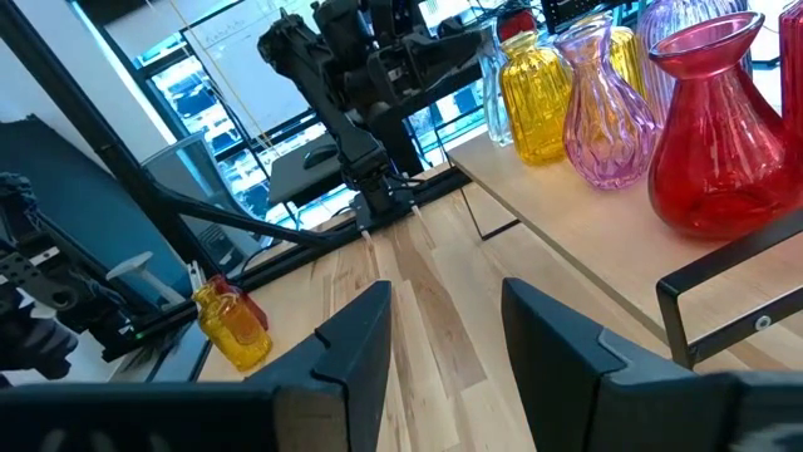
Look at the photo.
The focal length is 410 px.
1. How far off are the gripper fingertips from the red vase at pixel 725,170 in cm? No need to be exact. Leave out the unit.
17
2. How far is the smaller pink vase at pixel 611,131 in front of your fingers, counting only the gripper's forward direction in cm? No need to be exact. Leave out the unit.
18
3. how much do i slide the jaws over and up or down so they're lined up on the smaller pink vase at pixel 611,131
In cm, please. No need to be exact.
right by 12, then up by 2
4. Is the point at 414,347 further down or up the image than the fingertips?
down
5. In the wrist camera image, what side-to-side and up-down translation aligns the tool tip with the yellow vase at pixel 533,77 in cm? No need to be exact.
right by 9, then up by 5
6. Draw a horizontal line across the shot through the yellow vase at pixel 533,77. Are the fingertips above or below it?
below
